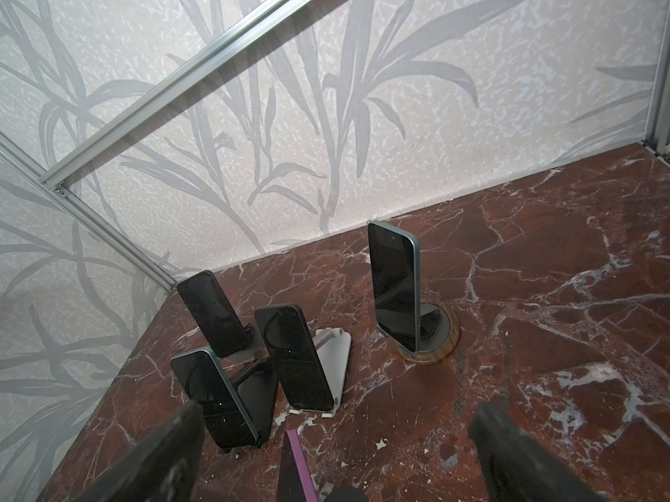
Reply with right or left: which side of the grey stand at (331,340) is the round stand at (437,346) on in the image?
right

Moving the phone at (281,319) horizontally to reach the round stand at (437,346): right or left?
right

